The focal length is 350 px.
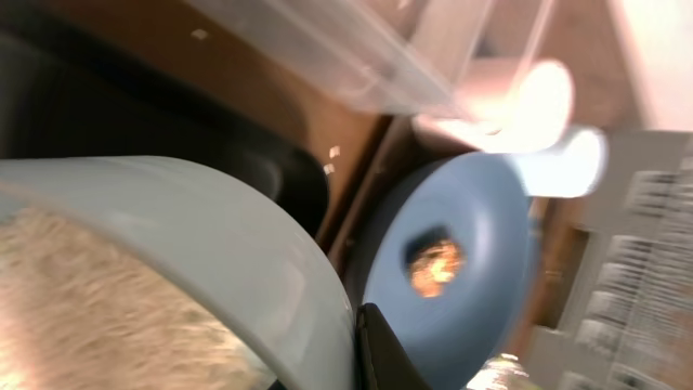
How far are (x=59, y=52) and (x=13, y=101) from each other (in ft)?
0.09

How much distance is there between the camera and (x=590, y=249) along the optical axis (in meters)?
0.48

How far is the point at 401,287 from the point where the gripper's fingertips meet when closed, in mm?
212

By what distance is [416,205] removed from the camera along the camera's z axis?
0.948 feet

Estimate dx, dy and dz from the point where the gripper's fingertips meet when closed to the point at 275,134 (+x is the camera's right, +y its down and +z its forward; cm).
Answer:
(-3.5, -6.3, 7.7)

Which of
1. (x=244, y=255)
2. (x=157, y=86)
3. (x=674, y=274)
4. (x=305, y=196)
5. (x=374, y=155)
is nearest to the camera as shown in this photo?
(x=244, y=255)

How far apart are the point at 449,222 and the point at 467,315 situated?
9.5cm

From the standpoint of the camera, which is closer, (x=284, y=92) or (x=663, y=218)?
(x=284, y=92)

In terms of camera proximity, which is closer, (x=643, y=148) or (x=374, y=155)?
(x=374, y=155)

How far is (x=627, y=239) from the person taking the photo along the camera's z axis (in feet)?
1.49

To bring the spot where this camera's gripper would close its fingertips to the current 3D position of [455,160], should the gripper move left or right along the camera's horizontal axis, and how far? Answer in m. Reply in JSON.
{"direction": "right", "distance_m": 0.076}

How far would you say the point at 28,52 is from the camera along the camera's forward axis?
0.453ft

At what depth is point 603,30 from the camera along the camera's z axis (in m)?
0.45

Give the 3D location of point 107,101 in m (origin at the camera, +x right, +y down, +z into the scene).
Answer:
(-0.108, -0.042, 0.156)

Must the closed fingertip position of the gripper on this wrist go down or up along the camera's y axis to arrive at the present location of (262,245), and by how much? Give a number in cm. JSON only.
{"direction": "up", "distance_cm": 2.3}

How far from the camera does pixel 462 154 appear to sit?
268 millimetres

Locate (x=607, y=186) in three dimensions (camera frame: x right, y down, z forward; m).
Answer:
(0.366, -0.013, 0.492)

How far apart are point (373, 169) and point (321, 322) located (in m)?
0.19

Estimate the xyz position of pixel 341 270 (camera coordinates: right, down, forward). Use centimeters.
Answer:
(-0.5, 5.4, 25.6)

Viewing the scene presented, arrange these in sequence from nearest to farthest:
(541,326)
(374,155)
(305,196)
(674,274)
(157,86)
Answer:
1. (157,86)
2. (305,196)
3. (374,155)
4. (674,274)
5. (541,326)

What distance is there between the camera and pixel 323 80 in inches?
8.68

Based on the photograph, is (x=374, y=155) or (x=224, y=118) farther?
(x=374, y=155)

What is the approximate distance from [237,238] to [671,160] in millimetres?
594

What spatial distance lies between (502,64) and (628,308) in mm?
412

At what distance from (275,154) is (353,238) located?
9.4 cm

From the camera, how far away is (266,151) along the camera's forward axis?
0.20 meters

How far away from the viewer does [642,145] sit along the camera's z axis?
0.49 metres
